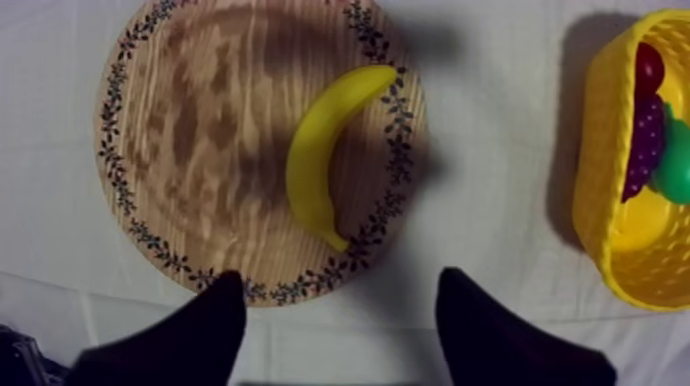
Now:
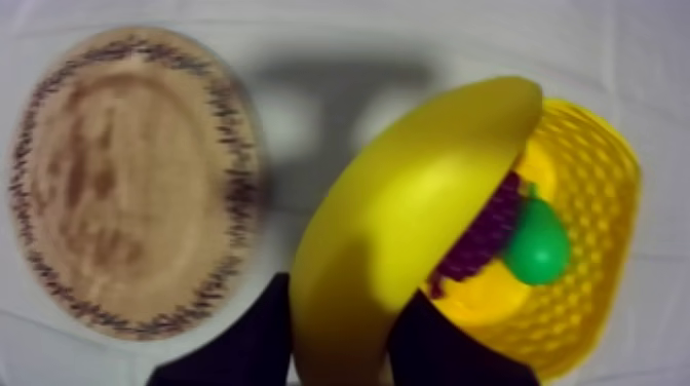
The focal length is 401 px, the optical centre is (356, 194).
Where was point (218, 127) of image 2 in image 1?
[361, 52]
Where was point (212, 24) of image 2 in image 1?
out of view
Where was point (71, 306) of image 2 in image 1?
[188, 277]
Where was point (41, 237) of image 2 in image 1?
[143, 204]
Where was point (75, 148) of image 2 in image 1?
[179, 97]
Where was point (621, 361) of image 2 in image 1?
out of view
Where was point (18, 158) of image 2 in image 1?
[108, 118]
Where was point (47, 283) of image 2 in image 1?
[156, 255]
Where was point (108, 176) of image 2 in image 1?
[227, 121]
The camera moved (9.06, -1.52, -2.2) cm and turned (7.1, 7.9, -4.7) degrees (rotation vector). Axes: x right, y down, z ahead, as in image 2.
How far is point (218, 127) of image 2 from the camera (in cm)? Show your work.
Same point in image 1: (361, 52)
Lens distortion: too large to triangulate
Estimated depth ≈ 32.5 cm
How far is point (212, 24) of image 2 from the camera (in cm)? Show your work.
Same point in image 1: out of view, so can't triangulate
Estimated depth ≈ 32.7 cm
